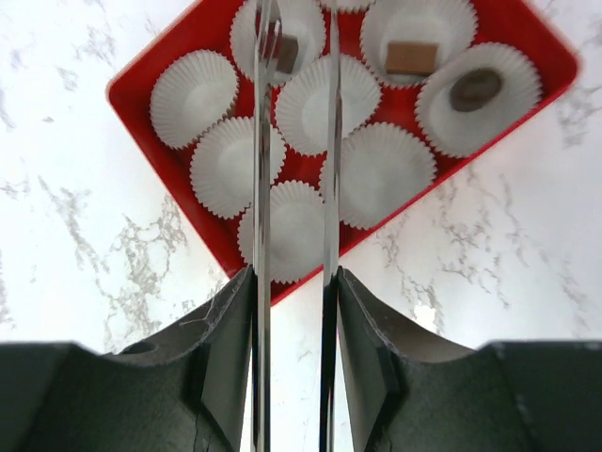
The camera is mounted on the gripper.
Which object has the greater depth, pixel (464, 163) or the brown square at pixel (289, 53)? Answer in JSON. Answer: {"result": "brown square at pixel (289, 53)"}
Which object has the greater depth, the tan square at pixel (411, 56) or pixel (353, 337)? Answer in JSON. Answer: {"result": "tan square at pixel (411, 56)"}
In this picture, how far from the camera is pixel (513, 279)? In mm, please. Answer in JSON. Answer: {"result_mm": 269}
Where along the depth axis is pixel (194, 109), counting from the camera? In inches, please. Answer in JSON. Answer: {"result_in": 11.4}
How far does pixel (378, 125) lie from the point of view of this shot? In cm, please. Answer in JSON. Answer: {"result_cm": 26.0}
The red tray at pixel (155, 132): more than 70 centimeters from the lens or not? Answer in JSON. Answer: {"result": false}
